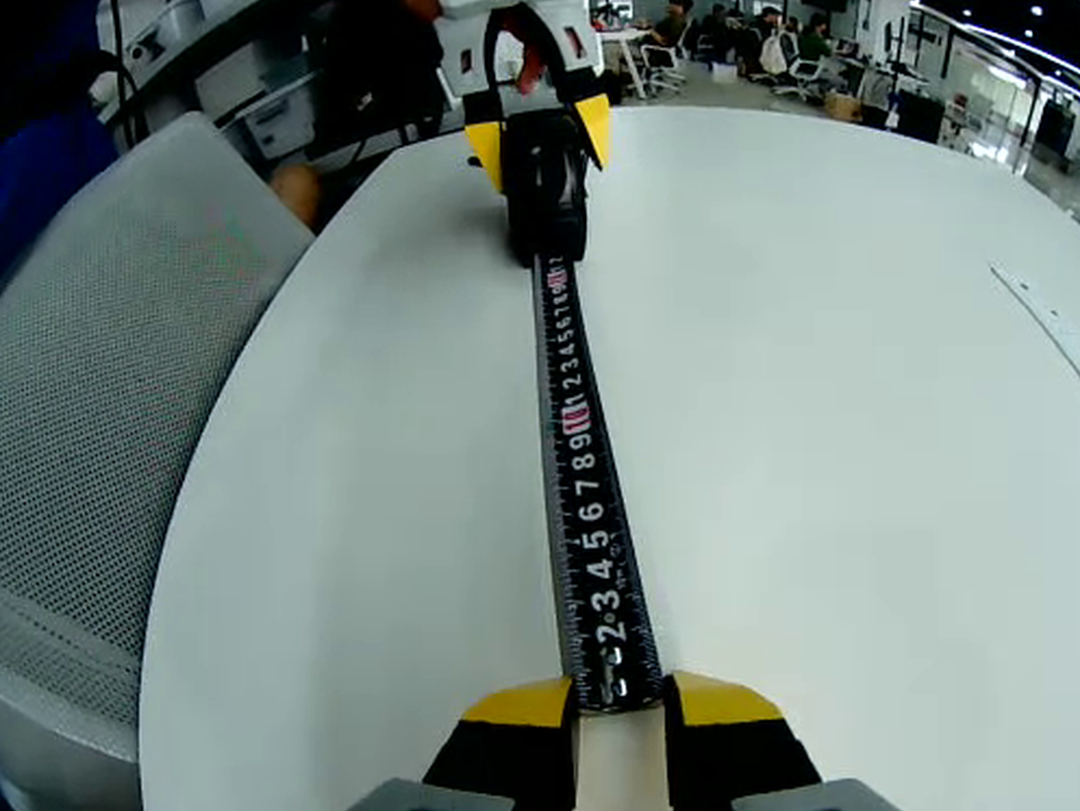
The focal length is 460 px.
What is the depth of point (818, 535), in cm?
15.1
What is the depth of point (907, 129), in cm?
294.5
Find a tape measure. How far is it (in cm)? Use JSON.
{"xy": [603, 614], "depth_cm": 12.1}
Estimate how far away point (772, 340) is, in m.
0.207
